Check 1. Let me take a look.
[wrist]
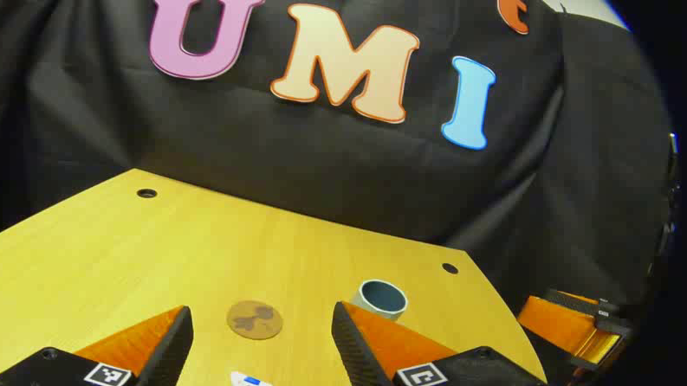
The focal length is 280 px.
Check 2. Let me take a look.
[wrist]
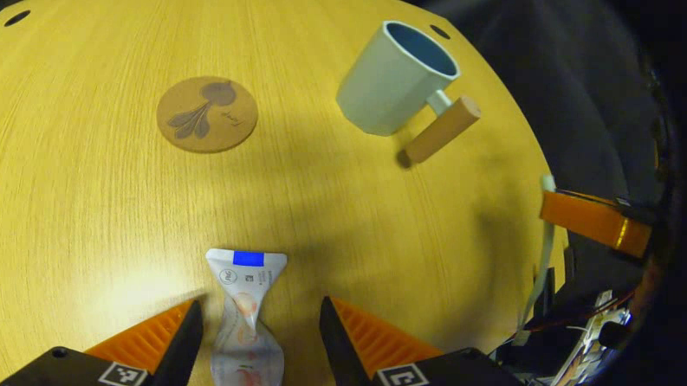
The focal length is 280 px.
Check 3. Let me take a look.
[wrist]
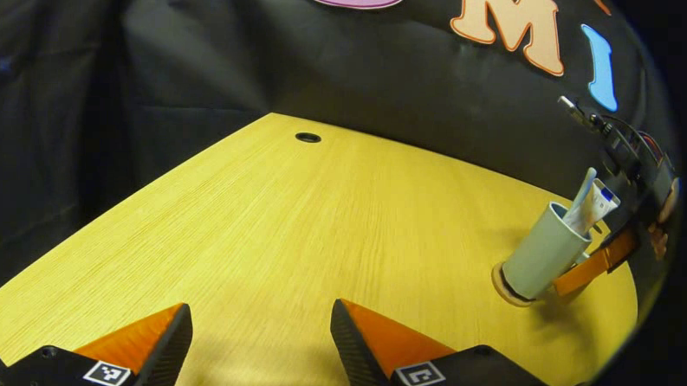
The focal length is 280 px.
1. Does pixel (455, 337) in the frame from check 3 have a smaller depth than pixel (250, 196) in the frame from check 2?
No
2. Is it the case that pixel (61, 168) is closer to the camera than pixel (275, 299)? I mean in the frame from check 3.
No
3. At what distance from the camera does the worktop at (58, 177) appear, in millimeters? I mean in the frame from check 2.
121
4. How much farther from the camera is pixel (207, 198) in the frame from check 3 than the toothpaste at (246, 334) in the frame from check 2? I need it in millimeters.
179
